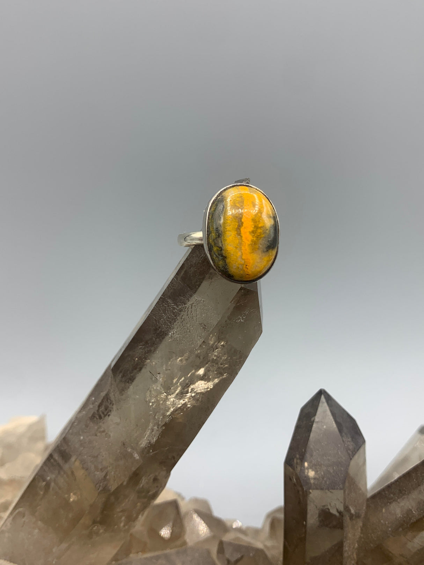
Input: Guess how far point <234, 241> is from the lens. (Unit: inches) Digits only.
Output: 5
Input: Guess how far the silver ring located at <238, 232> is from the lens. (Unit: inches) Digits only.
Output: 5
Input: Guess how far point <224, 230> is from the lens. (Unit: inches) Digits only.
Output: 5
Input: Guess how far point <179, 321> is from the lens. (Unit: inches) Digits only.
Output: 5
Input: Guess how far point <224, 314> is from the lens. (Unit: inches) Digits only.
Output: 5
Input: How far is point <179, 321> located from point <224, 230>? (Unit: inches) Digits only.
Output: 1
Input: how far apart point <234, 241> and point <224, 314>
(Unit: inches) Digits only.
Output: 1
